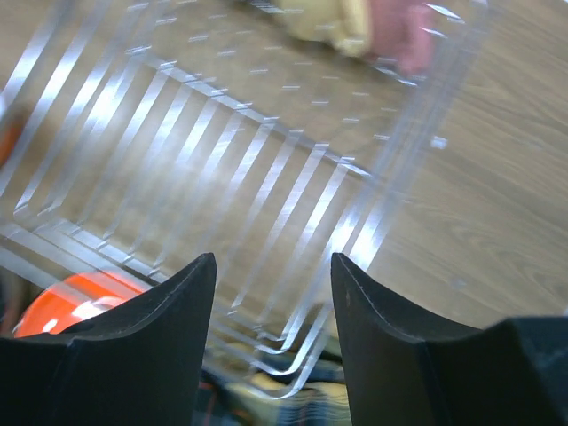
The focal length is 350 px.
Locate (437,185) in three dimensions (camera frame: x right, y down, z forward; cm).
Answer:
(16.9, -3.3, 39.0)

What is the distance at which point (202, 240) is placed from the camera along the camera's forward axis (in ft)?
1.254

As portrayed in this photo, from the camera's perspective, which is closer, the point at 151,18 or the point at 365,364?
the point at 365,364

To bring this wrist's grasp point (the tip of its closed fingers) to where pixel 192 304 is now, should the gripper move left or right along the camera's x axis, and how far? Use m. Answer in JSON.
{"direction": "left", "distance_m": 0.024}

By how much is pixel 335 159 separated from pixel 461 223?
0.158 metres

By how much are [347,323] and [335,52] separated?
35.9cm

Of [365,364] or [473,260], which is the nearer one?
[365,364]

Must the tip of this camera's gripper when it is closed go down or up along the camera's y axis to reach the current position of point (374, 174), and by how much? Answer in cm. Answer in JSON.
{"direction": "up", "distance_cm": 6.5}

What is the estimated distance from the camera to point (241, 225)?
1.259 ft

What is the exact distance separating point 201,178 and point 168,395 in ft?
1.030

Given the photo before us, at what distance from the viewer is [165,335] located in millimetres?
88

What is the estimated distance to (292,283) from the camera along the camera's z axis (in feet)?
1.255

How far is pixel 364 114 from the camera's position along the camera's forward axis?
1.281 feet

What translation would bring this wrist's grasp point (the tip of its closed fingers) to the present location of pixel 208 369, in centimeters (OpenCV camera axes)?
(-6.8, 12.6, 17.7)

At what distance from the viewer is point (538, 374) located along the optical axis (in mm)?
32

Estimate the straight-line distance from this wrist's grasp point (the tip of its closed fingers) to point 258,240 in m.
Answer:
0.236

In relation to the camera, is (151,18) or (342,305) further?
(151,18)

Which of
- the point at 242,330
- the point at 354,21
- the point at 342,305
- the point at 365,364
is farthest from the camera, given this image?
the point at 242,330

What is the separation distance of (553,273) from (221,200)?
38.2 cm

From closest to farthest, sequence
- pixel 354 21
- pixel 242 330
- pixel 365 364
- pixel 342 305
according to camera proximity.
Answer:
1. pixel 365 364
2. pixel 342 305
3. pixel 354 21
4. pixel 242 330

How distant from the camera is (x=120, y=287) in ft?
1.137

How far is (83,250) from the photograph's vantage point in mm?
379

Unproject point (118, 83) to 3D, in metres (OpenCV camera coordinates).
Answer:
(-0.188, -0.146, 0.386)

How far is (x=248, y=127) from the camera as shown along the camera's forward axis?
1.271ft

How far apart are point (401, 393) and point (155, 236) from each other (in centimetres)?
35.9

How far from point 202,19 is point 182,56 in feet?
0.157

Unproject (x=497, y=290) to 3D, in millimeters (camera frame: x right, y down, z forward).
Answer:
(237, 85, 387)
